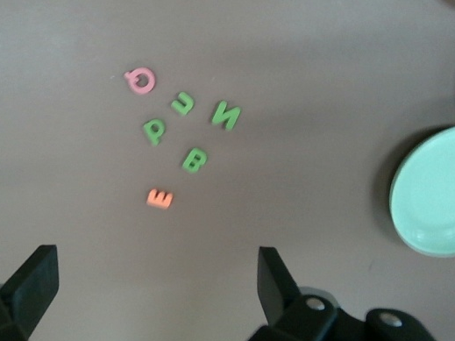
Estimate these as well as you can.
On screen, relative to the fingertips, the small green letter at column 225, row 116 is higher.
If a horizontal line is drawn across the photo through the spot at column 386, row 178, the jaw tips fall below it.
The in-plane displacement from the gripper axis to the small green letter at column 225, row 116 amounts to 72 mm to the right and 64 mm up.
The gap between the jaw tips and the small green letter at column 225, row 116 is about 315 mm.
